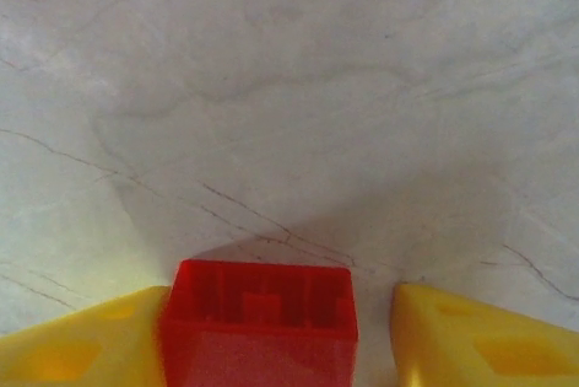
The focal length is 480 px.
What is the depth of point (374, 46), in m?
0.070
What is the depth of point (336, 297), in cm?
8.4
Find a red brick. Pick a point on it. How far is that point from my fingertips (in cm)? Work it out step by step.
Where the fingertips would meet: pixel (284, 311), depth ≈ 9.3 cm
Red brick: pixel (259, 318), depth ≈ 8.1 cm
Forward = object depth - fingertip depth = 8.1 - 9.3 = -1.2 cm
Right of the fingertips ≈ -0.4 cm
Down from the fingertips ≈ -0.3 cm
Distance = sqrt(forward^2 + right^2 + down^2) = sqrt((-1.2)^2 + (-0.4)^2 + (-0.3)^2) = 1.3 cm
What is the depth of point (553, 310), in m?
0.090
